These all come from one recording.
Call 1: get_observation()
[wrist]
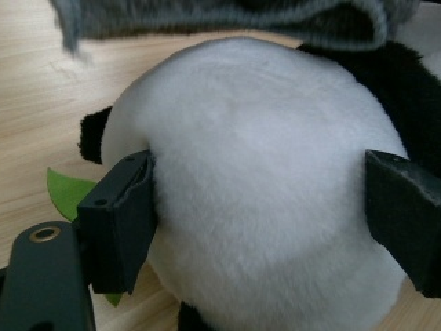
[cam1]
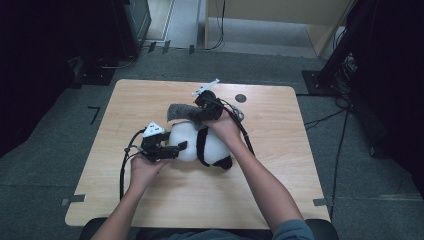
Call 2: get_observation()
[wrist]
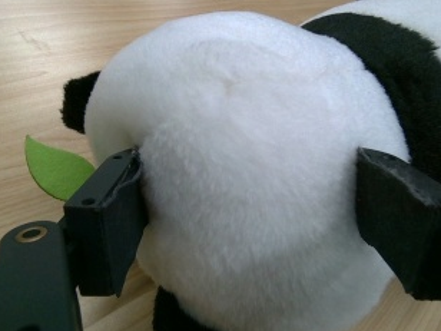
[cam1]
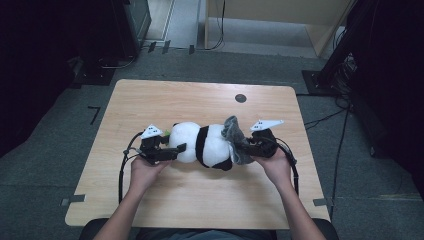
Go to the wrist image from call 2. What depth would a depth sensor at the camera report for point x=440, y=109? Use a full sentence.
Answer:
Point x=440, y=109 is at a depth of 10.8 cm.
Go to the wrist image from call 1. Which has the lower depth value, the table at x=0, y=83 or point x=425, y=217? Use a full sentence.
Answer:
Looking at the table at x=0, y=83 and point x=425, y=217, the camera sits closer to point x=425, y=217.
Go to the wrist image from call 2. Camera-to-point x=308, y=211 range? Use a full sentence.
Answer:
Point x=308, y=211 is at a depth of 8.3 cm.
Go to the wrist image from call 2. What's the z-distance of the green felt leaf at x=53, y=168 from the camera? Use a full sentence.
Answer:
Along the camera's viewing axis, the green felt leaf at x=53, y=168 is 16.8 cm out.
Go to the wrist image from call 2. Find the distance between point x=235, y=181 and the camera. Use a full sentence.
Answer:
Along the camera's viewing axis, point x=235, y=181 is 8.3 cm out.
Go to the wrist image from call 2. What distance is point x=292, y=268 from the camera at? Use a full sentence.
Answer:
Point x=292, y=268 appears at a camera distance of 8.3 cm.
